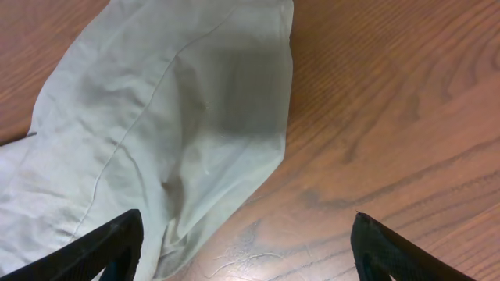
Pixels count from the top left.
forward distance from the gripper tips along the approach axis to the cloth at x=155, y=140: 16.2 cm
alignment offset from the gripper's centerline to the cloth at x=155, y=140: left 9.6 cm, down 3.8 cm
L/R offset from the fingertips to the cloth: left 9.6 cm
